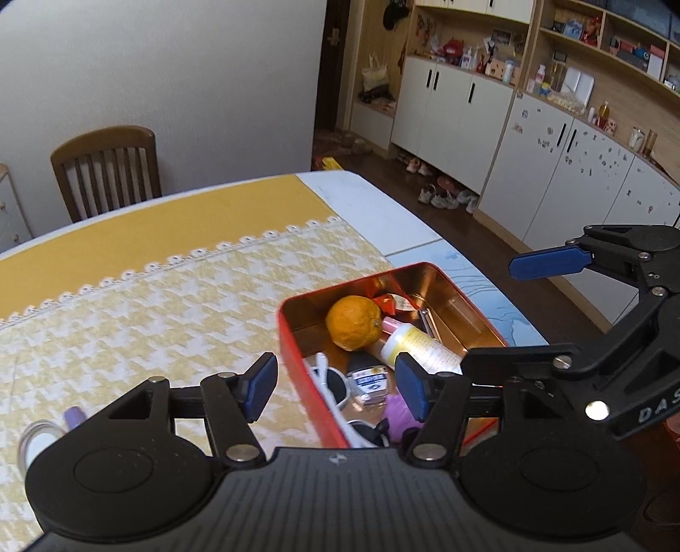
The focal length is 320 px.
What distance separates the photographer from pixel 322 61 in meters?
2.452

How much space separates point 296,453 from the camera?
0.061 metres

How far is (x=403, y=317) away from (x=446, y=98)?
215.8 centimetres

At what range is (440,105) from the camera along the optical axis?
195.6cm

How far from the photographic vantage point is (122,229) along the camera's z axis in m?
0.425

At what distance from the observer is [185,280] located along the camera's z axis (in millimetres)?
369

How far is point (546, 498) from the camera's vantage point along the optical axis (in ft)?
0.129

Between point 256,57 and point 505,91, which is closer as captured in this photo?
point 256,57

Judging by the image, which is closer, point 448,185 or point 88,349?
point 88,349

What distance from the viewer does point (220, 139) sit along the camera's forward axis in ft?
3.584

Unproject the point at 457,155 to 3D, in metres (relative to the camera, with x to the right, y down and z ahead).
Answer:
(0.855, -0.906, 2.016)

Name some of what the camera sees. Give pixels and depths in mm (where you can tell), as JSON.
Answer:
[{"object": "tape roll", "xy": [32, 437]}, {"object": "red tin", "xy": [293, 356], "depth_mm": 248}, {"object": "yellow patterned cloth", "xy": [148, 322], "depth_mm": 315}, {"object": "yellow-labelled bottle", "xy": [421, 346], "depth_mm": 274}]

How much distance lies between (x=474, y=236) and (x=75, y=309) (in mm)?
2043

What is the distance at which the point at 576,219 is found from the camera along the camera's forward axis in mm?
1398

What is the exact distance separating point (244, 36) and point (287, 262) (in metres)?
1.002

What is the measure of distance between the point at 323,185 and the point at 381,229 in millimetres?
162

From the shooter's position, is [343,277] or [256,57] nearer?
[343,277]

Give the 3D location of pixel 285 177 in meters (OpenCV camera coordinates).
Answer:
(-0.099, -0.203, 0.584)
